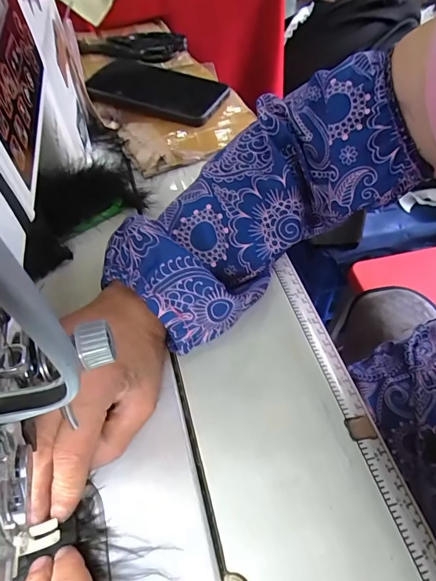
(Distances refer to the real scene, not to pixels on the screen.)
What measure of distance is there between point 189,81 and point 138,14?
0.20 meters

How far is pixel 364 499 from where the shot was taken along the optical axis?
0.22 meters

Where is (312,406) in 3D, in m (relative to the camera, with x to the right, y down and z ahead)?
(0.060, 0.074, 0.249)

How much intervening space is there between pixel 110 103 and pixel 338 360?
384 millimetres

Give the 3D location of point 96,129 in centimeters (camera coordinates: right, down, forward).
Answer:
(-13.4, -17.8, 43.7)

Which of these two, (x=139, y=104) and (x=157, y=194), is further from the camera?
(x=139, y=104)

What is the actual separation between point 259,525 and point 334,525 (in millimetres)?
41

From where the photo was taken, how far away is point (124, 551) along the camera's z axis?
0.679ft

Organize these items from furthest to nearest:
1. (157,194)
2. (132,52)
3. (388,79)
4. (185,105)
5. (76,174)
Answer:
(132,52), (185,105), (157,194), (76,174), (388,79)

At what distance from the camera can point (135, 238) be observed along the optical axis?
250 millimetres

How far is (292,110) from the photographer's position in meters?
0.30

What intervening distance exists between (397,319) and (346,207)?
0.38 meters

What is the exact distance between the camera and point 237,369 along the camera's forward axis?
0.27m

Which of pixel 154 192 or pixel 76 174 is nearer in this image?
pixel 76 174

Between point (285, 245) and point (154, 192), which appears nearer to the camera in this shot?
point (285, 245)

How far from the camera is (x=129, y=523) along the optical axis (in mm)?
215

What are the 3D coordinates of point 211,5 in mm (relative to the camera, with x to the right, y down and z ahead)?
(-10, -454, 625)

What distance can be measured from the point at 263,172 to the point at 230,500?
221mm

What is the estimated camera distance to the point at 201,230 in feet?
0.92

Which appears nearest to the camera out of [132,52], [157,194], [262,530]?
[262,530]

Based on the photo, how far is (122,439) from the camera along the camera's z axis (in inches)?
8.90

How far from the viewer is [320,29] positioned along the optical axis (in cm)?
89.6

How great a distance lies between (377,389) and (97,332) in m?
0.38
